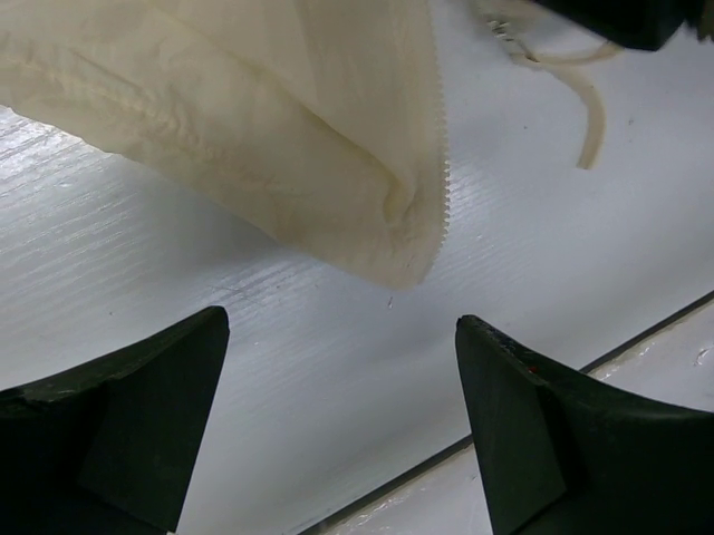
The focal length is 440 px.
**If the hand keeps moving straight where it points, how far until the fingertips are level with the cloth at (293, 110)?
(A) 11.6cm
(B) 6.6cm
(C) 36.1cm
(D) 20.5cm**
B

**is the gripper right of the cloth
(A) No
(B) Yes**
B

